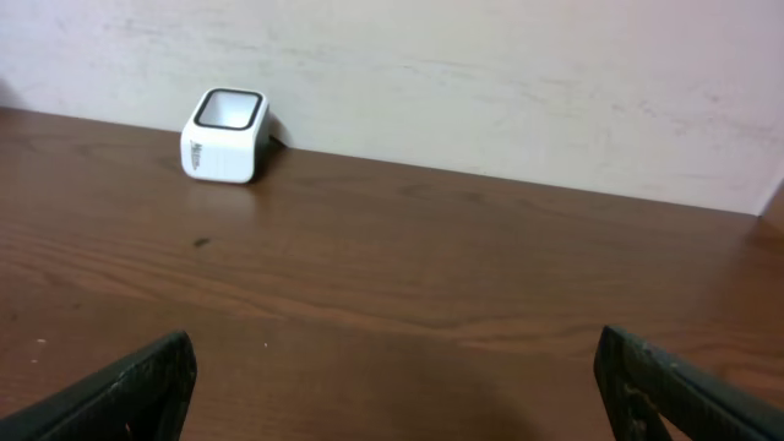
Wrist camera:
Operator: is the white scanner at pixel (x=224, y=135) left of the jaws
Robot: yes
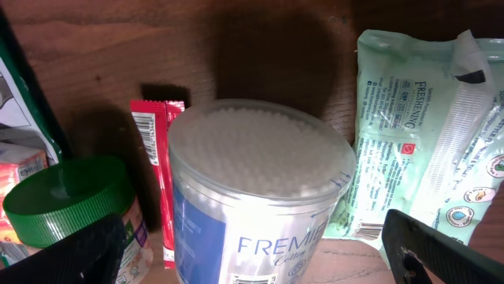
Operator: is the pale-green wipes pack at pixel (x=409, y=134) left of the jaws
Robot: no
